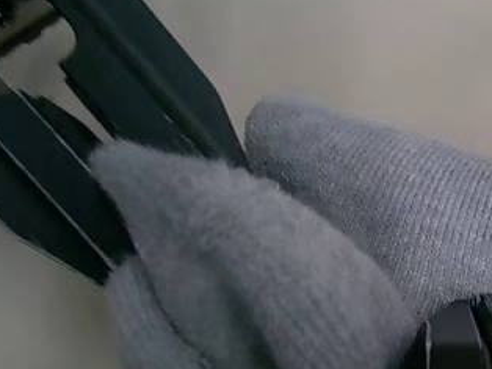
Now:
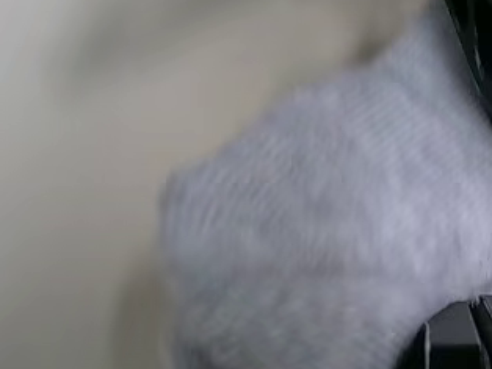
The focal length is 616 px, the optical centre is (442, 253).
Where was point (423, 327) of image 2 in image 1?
on the gripper
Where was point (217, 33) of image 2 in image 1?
hidden
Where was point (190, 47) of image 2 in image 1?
hidden
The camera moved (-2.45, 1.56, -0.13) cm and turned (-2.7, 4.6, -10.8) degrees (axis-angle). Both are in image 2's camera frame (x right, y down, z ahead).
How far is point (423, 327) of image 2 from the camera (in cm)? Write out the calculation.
Match in image 1: it moves with the camera, so can't triangulate
Estimated depth ≈ 8.2 cm
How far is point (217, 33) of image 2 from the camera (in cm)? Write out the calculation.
Match in image 1: hidden, so can't triangulate
Estimated depth ≈ 12.5 cm
